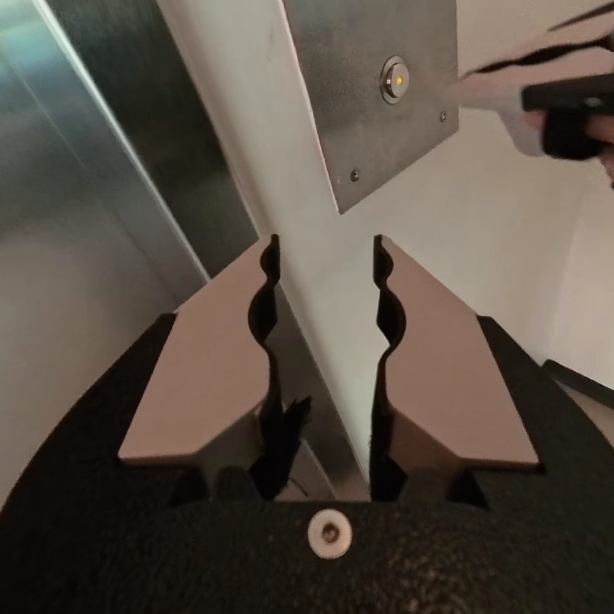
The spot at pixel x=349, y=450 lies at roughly 47.9 cm from the camera.
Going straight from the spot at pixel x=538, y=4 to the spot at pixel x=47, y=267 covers 61.4 cm.
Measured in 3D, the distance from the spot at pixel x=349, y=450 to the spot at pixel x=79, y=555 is 45.4 cm.
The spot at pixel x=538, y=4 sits 37.5 cm from the camera.
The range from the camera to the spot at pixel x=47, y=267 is 41.2 cm.
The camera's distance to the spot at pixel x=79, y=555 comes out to 5.6 cm.
